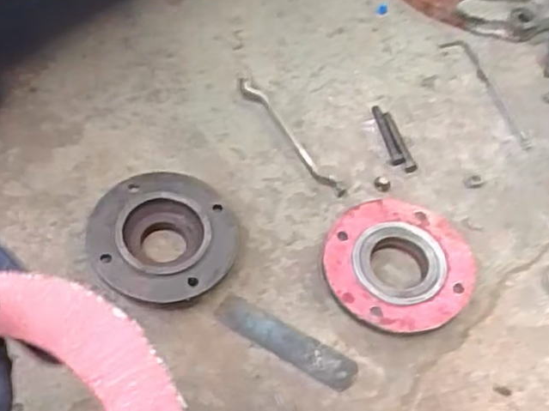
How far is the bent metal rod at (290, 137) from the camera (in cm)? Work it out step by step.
Edges: (239, 78), (341, 197)
Actual size ≈ 18.7 cm
Size in the image = sqrt((341 - 239)^2 + (197 - 78)^2) = 157 px
Focal length ≈ 660 px
Distance from the camera = focal length * actual size / size in the image = 660 * 18.7 / 157 = 78.6 cm
